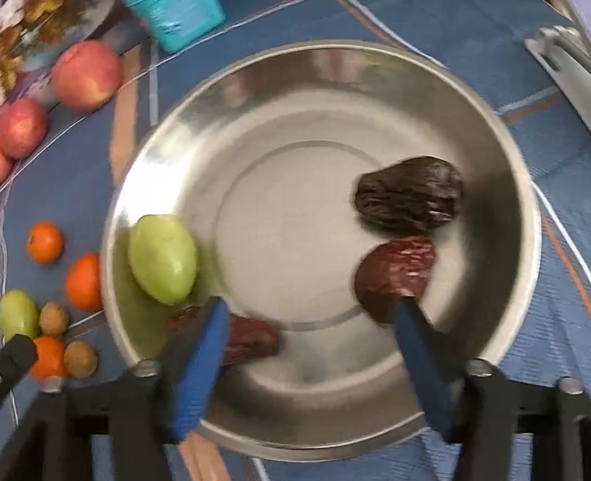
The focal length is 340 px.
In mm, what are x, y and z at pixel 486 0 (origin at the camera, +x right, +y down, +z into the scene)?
(177, -221, 214)

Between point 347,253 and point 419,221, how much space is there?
43mm

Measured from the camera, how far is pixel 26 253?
0.250 meters

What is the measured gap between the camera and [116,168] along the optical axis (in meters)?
0.238

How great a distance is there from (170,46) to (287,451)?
0.347 meters

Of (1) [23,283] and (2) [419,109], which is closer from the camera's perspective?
(2) [419,109]

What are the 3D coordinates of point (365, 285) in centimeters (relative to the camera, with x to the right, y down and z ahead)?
(3.0, 1.9, 14.1)

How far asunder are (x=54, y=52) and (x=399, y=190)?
429mm

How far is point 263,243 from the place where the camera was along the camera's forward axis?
190mm

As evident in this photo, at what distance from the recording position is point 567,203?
0.146 meters

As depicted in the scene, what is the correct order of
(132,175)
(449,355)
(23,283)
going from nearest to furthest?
(449,355) → (132,175) → (23,283)

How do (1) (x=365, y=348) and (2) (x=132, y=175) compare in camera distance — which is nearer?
(1) (x=365, y=348)

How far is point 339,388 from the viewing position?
0.149m

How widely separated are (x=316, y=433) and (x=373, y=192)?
117 mm

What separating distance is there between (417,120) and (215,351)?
165 mm

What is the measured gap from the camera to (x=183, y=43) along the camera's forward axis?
0.285 metres

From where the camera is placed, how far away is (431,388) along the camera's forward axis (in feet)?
0.244

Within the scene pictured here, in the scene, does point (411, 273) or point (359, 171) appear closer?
point (411, 273)

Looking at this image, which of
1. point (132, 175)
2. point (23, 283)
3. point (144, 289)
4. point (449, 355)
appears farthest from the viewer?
point (23, 283)

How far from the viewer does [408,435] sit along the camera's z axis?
108 millimetres

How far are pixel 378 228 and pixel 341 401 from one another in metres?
0.091

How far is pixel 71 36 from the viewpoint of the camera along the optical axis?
28.2cm

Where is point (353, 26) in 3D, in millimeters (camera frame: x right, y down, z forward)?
(48, -178, 236)
